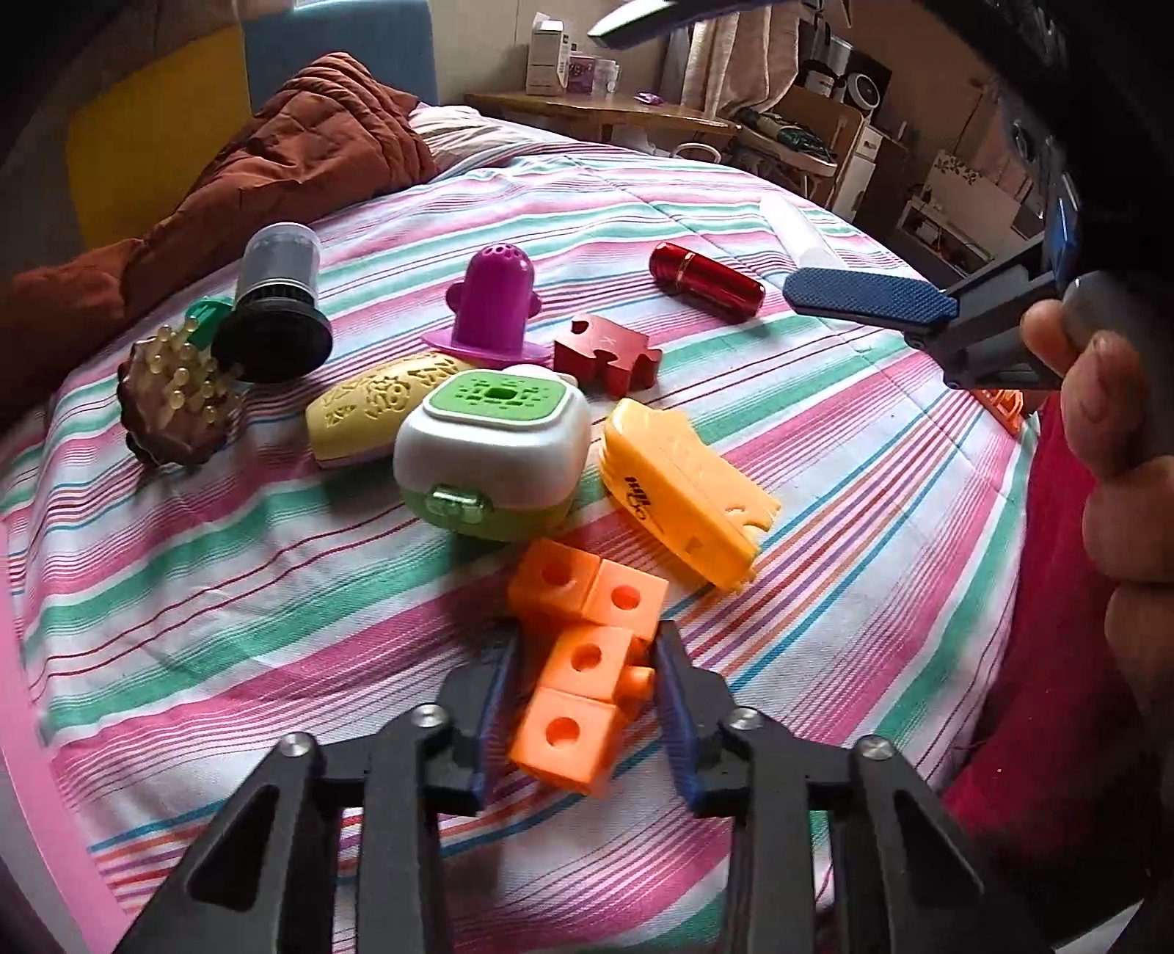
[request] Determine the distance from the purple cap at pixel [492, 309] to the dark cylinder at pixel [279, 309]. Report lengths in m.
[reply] 0.088 m
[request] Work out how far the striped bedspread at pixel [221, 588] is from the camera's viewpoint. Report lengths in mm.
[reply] 119 mm
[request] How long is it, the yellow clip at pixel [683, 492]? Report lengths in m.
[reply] 0.064 m
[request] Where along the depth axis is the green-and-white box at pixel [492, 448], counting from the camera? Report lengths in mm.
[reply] 105 mm
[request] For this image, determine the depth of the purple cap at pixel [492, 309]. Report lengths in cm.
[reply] 16.8 cm
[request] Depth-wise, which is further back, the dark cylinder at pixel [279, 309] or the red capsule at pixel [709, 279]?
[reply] the red capsule
